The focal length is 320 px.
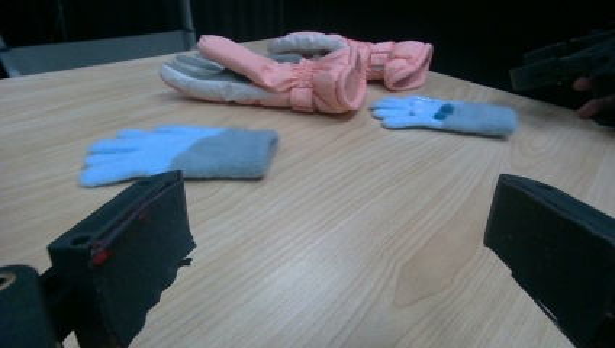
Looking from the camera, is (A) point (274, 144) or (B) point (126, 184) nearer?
(B) point (126, 184)

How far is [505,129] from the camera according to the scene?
0.942 feet

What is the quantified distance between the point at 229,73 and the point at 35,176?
184 mm

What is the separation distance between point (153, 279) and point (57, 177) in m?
0.196

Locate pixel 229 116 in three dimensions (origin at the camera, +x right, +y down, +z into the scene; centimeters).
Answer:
(-7.5, -5.6, 30.6)

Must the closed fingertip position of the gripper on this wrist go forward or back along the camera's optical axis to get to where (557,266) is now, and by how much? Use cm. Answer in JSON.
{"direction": "back", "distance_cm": 4.6}

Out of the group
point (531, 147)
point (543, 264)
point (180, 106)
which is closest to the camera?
point (543, 264)

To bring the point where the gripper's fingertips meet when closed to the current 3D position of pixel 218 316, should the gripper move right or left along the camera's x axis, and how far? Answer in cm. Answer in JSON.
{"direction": "left", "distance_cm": 4.9}

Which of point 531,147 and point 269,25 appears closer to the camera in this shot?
point 531,147

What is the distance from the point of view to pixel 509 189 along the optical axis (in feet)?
0.266

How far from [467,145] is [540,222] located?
9.00 inches

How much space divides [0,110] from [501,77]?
0.628 metres

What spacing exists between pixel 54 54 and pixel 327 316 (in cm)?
170.1

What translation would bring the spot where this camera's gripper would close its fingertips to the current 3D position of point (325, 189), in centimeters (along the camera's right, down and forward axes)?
(0.3, 0.3, 10.3)

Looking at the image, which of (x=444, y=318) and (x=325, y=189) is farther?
(x=325, y=189)

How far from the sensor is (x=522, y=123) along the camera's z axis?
0.324 metres

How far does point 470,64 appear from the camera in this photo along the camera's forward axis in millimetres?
525

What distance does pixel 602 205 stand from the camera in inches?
8.45

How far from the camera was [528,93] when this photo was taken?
412 millimetres

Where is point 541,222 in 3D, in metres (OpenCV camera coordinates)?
(0.053, 0.011, 0.071)

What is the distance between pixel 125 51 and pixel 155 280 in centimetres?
176.4

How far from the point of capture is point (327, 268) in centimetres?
16.2

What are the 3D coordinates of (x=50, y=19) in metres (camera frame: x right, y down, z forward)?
(-1.090, -0.656, 1.324)

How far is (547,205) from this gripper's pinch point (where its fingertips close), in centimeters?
6.2

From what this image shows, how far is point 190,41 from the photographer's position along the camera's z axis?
1.623m

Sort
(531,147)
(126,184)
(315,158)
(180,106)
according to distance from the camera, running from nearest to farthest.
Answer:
(126,184)
(315,158)
(531,147)
(180,106)

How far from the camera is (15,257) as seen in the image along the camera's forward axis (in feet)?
0.518
